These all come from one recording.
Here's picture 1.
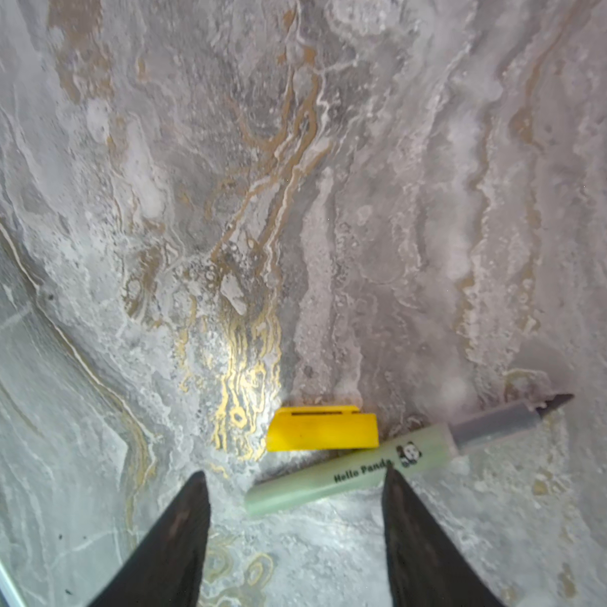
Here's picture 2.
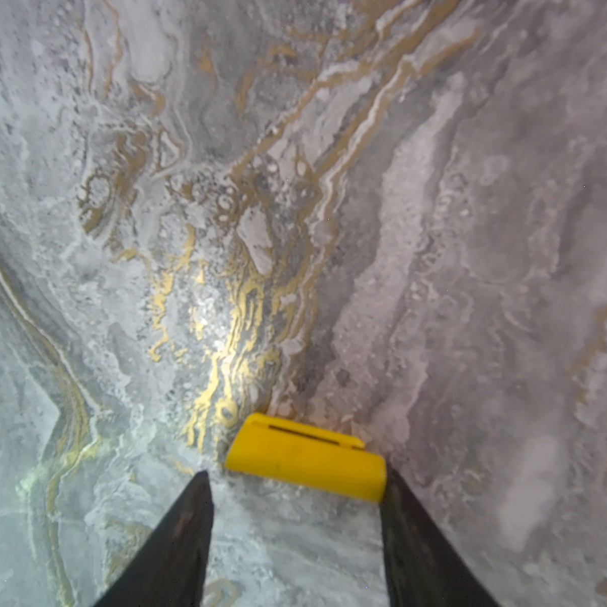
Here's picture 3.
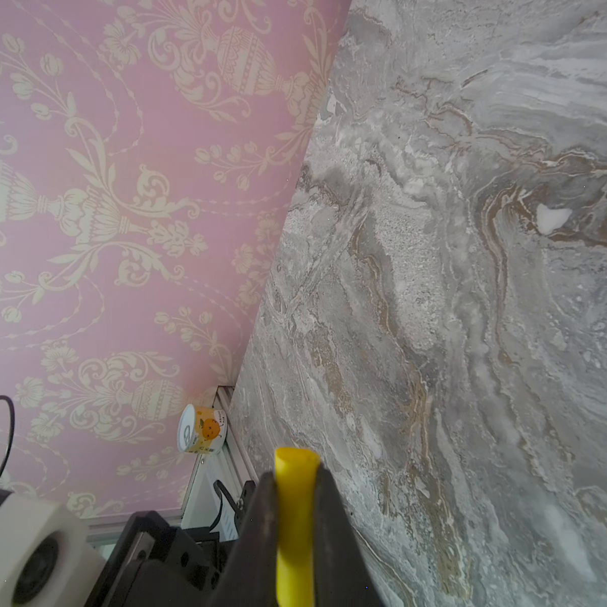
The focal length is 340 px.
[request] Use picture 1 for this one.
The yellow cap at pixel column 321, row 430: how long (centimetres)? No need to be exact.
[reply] ~4 cm
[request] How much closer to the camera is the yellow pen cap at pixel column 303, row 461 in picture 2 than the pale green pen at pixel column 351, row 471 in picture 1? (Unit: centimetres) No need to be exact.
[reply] 3 cm
